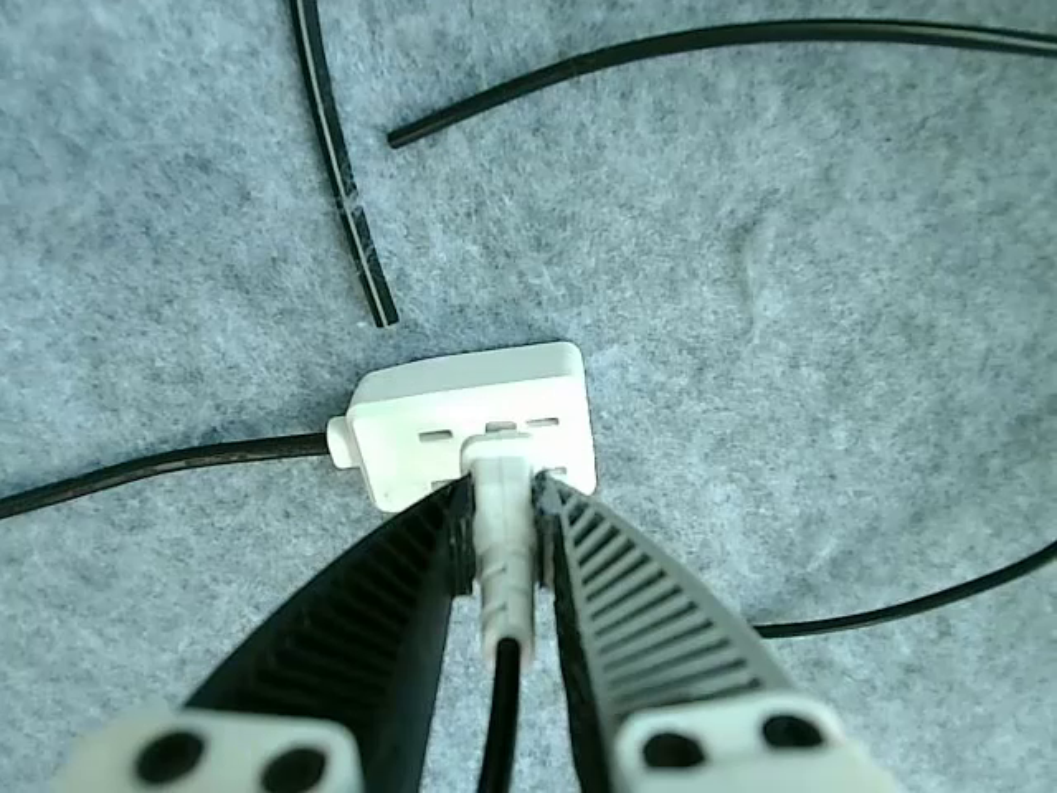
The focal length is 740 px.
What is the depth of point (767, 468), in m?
0.177
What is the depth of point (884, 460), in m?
0.177
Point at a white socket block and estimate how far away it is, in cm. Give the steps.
Position in the image: (413, 413)
Edge pixels: (330, 446), (589, 415)
Apparent span = √((589 − 330)² + (446 − 415)²) = 261 px
Physical span ≈ 5.7 cm
Distance from the camera = focal length × physical span ÷ apparent span = 740 × 5.7 ÷ 261 = 16.2 cm
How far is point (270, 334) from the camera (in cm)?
16.1
